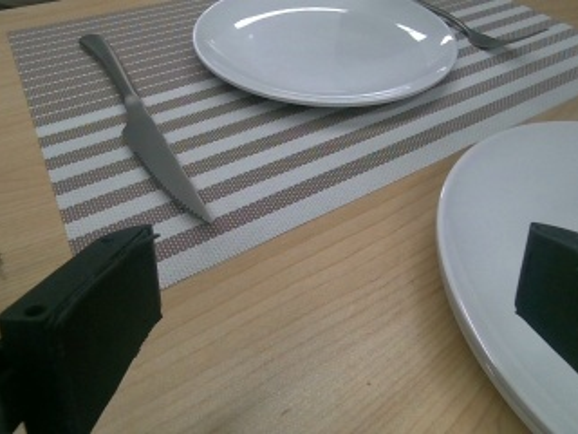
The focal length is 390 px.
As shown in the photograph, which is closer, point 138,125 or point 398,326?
point 398,326

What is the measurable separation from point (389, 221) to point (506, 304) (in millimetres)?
65

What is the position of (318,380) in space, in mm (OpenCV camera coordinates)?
(11, 63, 149)

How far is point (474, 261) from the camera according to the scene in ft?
0.562

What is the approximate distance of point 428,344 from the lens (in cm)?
15.9

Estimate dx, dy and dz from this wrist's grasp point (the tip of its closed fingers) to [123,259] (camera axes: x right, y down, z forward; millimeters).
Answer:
(-43, 1, -38)

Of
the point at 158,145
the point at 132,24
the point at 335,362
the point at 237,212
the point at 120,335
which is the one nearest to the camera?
the point at 120,335

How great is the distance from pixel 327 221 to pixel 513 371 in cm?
10.3

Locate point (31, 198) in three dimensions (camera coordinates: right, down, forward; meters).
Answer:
(-0.136, -0.010, 0.207)

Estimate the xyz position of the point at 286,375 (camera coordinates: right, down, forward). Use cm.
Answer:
(-0.1, 6.1, 15.1)

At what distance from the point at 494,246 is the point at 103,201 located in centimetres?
19.6

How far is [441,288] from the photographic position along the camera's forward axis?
6.95 inches

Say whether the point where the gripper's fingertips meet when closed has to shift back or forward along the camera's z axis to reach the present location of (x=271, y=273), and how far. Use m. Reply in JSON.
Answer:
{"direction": "forward", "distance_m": 0.067}

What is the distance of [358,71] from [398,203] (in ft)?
0.419

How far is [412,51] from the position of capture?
30.6cm

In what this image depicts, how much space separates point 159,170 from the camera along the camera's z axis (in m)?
0.214

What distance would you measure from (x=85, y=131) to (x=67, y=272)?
206 millimetres

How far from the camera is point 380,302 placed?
0.562 ft

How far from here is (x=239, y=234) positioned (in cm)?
19.4

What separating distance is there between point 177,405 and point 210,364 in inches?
0.71

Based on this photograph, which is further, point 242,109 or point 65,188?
point 242,109

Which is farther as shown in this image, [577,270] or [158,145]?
[158,145]

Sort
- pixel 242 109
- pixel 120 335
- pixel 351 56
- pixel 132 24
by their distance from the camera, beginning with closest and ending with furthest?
pixel 120 335, pixel 242 109, pixel 351 56, pixel 132 24

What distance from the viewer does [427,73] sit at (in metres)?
0.268

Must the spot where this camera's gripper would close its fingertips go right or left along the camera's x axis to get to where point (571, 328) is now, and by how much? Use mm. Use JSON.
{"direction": "right", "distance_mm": 48}

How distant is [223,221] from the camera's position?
19.9 cm

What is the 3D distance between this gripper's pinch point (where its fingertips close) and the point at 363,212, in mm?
96
